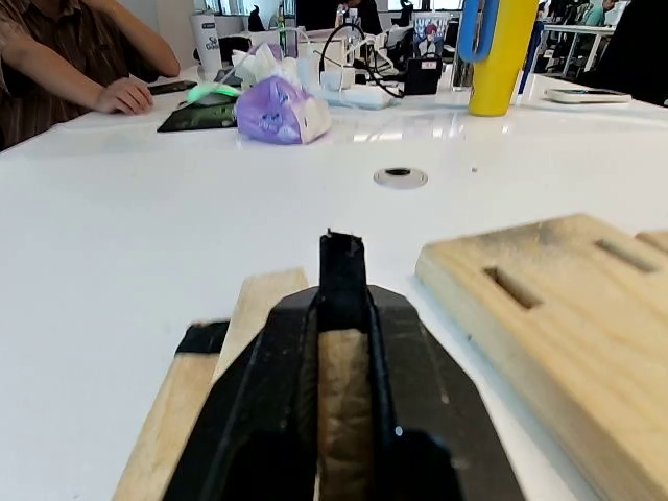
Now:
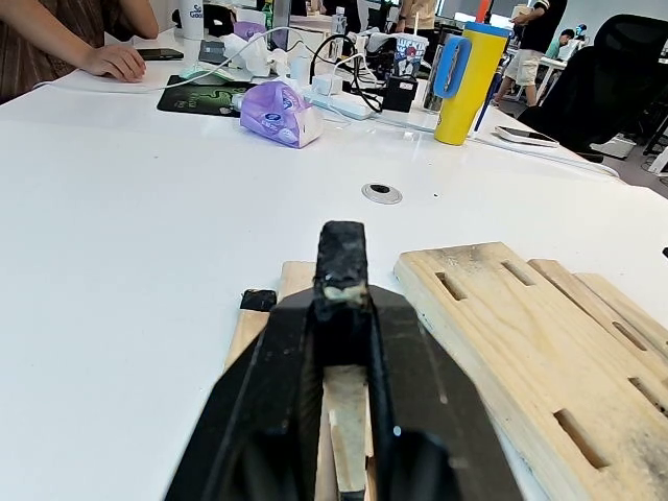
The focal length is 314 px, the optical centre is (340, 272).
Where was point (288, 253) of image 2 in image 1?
[267, 264]
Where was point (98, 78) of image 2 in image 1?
[109, 116]
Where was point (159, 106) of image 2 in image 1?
[160, 129]
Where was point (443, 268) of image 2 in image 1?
[493, 261]
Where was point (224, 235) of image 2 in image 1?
[188, 250]
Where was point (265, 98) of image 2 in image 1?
[261, 98]
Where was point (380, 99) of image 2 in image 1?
[401, 86]
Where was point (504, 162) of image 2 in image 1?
[564, 124]
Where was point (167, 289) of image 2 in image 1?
[87, 331]
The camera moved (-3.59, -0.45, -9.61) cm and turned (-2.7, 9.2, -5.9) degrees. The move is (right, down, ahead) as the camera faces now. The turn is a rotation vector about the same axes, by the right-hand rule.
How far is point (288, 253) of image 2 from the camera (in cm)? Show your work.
Match in image 1: (267, 264)
Lens distortion: small
Corrected for the turn = (267, 264) rotated by (2.7, -9.2, 5.9) degrees = (213, 238)
Parallax in x = 213 − 288 = -75 px
Pixels from centre = 213 − 340 = -127 px
Depth = (focal length × move right − pixels from centre × move ahead) ÷ parallax = (314 × (-3.59) − (-127) × (-9.61)) ÷ (-75) = (-1127.26 − 1220.47) ÷ (-75) = -2347.73 ÷ (-75) = 31.3 cm
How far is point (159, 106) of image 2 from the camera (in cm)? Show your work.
Match in image 1: (160, 129)
Lens distortion: small
Corrected for the turn = (160, 129) rotated by (2.7, -9.2, 5.9) degrees = (99, 70)
Parallax in x = 99 − 159 = -60 px
Pixels from centre = 99 − 340 = -241 px
Depth = (focal length × move right − pixels from centre × move ahead) ÷ parallax = (314 × (-3.59) − (-241) × (-9.61)) ÷ (-60) = (-1127.26 − 2316.01) ÷ (-60) = -3443.27 ÷ (-60) = 57.4 cm
